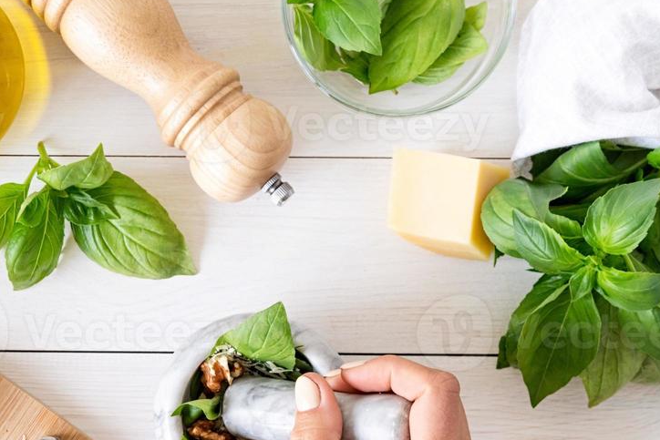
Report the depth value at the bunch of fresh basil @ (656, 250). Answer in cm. About 57.3 cm
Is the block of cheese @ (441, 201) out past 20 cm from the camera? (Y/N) Y
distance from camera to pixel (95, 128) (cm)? About 61.7 cm
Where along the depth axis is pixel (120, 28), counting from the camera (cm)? About 55.1 cm
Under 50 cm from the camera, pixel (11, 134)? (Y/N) N
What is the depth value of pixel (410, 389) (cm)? About 50.5 cm
